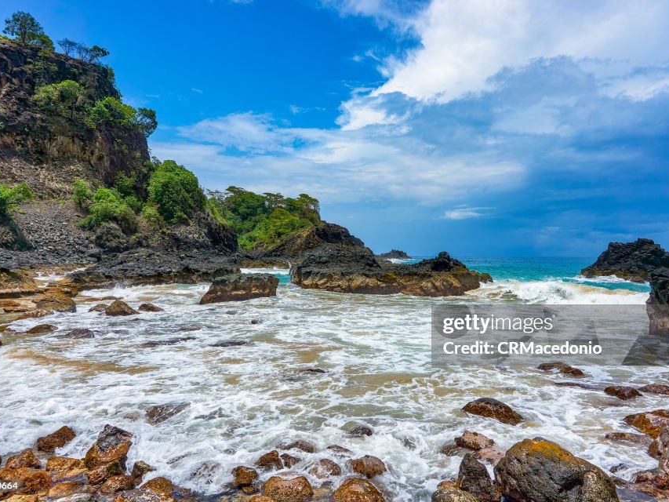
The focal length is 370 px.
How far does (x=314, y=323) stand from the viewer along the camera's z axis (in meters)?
12.6

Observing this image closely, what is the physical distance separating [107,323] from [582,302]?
21.8m

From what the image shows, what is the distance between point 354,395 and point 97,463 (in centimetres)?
342

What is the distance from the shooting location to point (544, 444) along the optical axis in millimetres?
3346

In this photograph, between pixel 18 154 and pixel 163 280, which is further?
pixel 18 154

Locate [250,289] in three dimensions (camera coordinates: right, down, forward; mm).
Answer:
(-4226, 1940, 18945)

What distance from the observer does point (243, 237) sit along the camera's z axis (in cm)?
6673

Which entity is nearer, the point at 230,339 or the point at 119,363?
the point at 119,363

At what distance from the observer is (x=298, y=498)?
11.2ft

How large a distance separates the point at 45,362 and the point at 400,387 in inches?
274

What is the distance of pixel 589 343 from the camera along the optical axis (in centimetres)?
961

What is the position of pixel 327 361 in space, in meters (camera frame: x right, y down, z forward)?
(-0.14, 2.38, 7.98)

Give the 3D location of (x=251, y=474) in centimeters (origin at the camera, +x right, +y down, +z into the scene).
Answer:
(-83, 225, 375)

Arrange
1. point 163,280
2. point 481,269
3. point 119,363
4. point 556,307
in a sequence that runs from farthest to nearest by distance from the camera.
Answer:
point 481,269 > point 163,280 > point 556,307 > point 119,363

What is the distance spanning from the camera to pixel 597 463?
375 centimetres

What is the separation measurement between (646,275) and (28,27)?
75.2m

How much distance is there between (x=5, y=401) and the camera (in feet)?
18.4

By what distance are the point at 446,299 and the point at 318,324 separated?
11022 mm

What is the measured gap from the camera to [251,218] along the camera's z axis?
72170 millimetres

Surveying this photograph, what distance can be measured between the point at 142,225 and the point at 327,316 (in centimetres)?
3336

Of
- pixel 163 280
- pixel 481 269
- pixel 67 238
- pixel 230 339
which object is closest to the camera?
pixel 230 339

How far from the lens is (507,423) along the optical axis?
475 centimetres

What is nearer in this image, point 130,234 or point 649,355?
point 649,355
